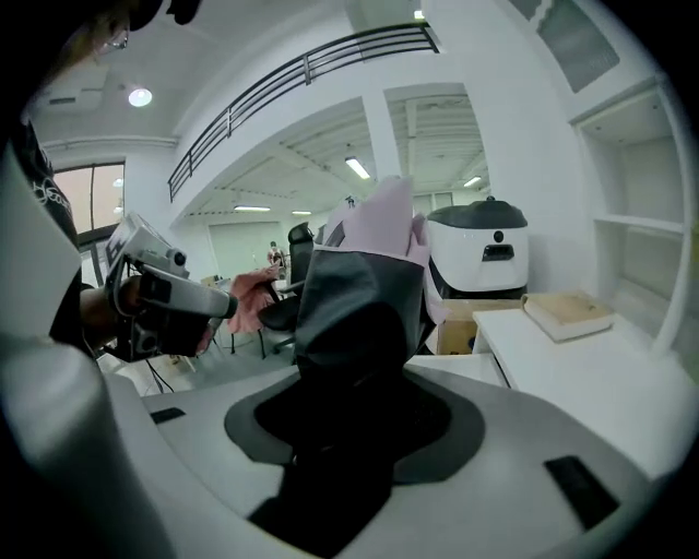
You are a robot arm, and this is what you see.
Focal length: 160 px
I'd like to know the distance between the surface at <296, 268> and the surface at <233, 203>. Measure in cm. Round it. Around 390 centimeters.
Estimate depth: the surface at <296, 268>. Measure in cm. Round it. 163 centimeters or so.
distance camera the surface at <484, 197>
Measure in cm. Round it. 451 centimeters from the camera.
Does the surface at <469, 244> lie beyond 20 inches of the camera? yes
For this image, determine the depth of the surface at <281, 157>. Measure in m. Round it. Approximately 2.30 meters.
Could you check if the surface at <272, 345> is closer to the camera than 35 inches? no
